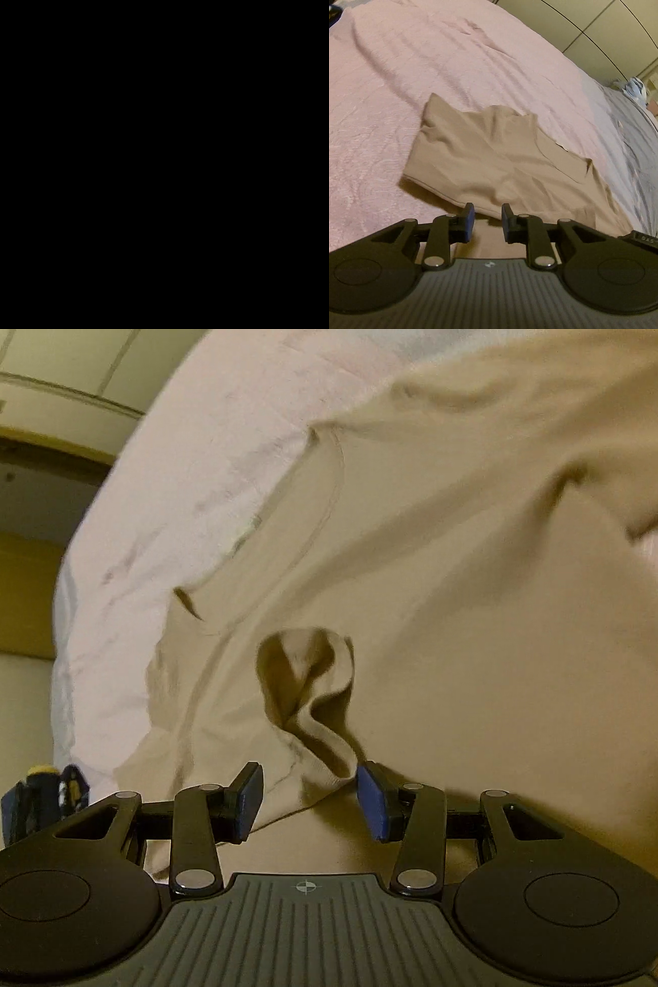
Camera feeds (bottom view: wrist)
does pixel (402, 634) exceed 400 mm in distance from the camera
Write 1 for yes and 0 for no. 0
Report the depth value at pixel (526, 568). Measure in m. 0.126 m.
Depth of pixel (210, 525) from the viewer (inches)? 13.6 in.
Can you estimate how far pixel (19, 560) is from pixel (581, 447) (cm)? 278.9 cm.
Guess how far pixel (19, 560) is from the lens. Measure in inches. 71.0 in.
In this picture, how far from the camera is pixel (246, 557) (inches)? 11.2 in.
